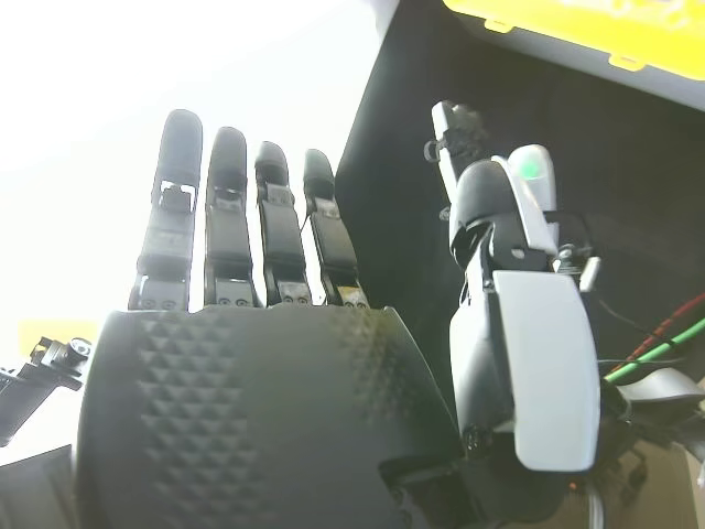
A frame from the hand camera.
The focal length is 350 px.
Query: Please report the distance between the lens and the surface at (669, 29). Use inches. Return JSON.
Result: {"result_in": 10.1}
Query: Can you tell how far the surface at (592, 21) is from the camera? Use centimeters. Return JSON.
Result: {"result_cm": 28.1}
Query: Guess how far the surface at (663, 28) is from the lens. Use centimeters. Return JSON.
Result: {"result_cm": 25.7}
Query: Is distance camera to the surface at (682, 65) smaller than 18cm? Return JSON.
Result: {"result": false}
